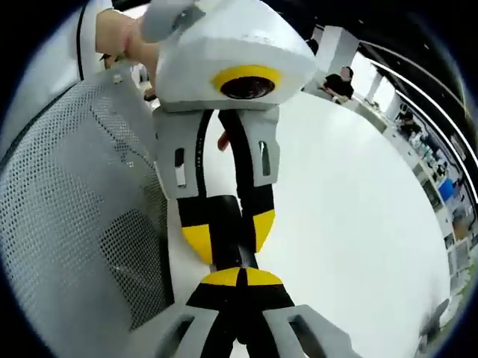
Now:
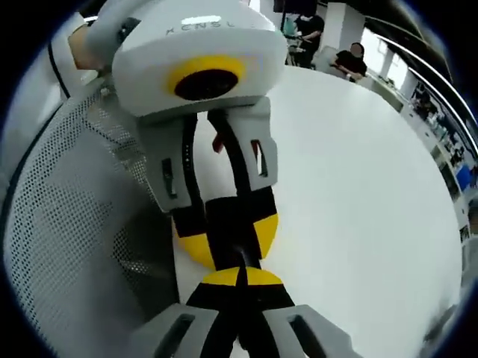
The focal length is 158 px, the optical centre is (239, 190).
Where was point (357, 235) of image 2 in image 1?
[343, 237]
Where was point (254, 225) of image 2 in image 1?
[253, 218]
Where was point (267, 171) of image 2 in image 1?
[269, 171]
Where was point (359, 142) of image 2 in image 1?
[342, 157]
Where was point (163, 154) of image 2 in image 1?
[178, 143]
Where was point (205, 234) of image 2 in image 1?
[207, 225]
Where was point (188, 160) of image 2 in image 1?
[200, 153]
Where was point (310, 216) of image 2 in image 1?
[299, 219]
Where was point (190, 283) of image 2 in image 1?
[185, 280]
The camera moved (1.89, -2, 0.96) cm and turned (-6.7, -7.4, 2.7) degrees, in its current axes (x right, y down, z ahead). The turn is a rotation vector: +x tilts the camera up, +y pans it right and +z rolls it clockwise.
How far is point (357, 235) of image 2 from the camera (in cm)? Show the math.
In image 1: (343, 237)
Lens distortion: too large to triangulate
Depth ≈ 15.7 cm
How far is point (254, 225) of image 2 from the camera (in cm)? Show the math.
In image 1: (253, 218)
Lens distortion: small
Without the rotation = (253, 218) rotated by (6.7, 7.4, -2.7) degrees = (274, 198)
Parallax in y = 198 - 225 = -27 px
Pixels from centre = 198 - 190 = 8 px
Depth = (focal length · move down - pixels from centre · move ahead) / parallax = (158 · (-2) - 8 · 0.96) / (-27) = (-316 - 7.68) / (-27) = -323.68 / (-27) = 12.0 cm
